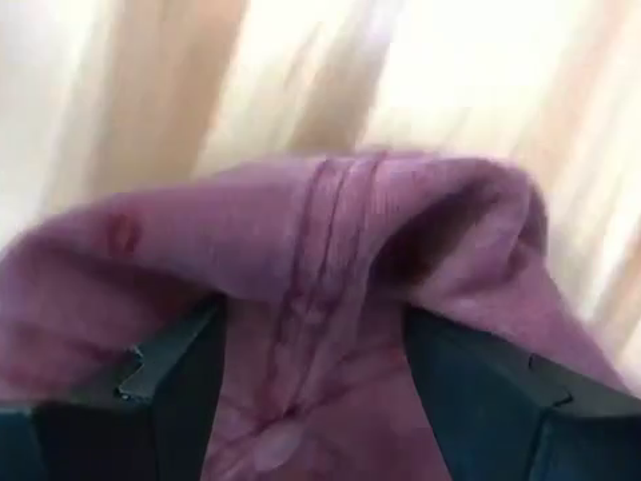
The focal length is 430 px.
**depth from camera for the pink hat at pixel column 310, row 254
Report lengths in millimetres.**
100 mm.

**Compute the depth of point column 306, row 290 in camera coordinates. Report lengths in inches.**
4.1 in.

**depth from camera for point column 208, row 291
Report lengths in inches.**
4.3 in.

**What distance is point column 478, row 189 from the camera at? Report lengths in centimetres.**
10.6 cm.

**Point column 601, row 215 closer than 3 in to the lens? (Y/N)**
N.

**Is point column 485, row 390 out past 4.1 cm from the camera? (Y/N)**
Y.

